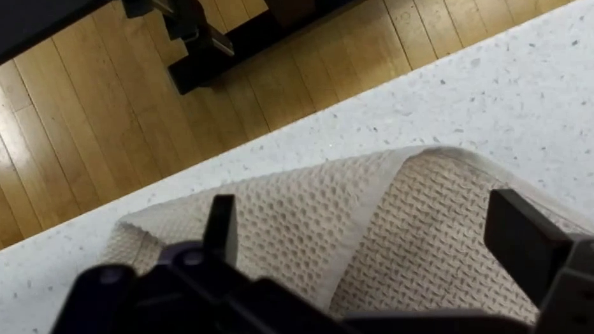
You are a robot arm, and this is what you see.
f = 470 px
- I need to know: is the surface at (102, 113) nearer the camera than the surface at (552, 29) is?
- Nope.
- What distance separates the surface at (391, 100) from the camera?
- 22.2 cm.
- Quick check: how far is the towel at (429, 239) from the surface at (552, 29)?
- 11.0 cm.
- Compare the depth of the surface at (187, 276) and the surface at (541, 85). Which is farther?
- The surface at (541, 85).
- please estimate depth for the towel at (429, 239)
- 22.7 cm.
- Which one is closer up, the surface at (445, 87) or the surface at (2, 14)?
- The surface at (445, 87).
